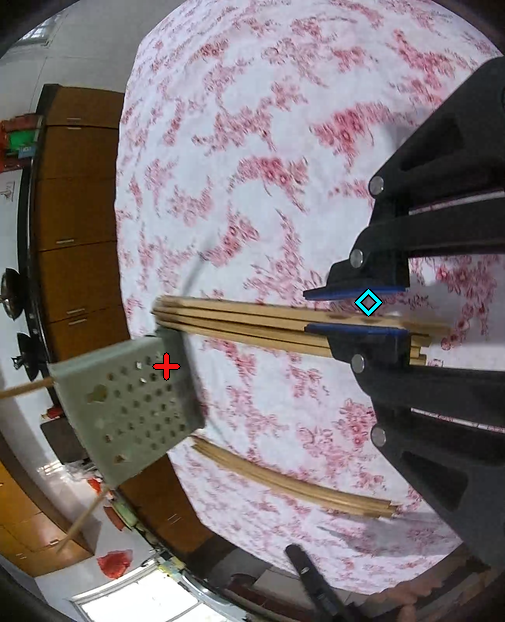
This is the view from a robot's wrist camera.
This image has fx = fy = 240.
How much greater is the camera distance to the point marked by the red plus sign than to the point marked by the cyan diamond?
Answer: 10.6cm.
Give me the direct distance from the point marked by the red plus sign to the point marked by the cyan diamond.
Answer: 20.2cm.
